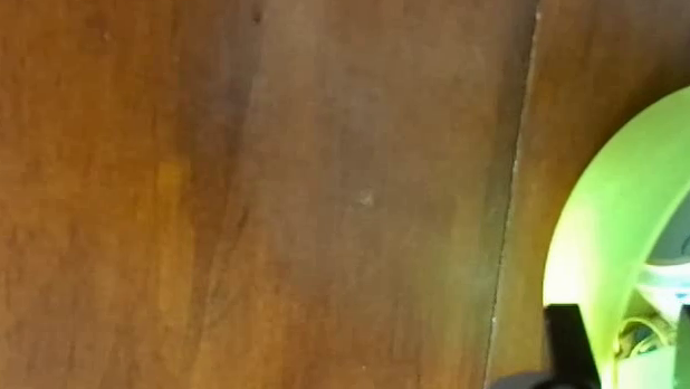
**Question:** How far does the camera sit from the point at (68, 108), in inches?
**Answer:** roughly 6.2 inches

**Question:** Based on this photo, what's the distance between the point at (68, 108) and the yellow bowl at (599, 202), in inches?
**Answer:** roughly 4.3 inches

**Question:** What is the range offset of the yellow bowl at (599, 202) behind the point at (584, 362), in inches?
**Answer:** roughly 1.8 inches

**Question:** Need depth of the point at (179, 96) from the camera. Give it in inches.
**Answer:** roughly 6.4 inches

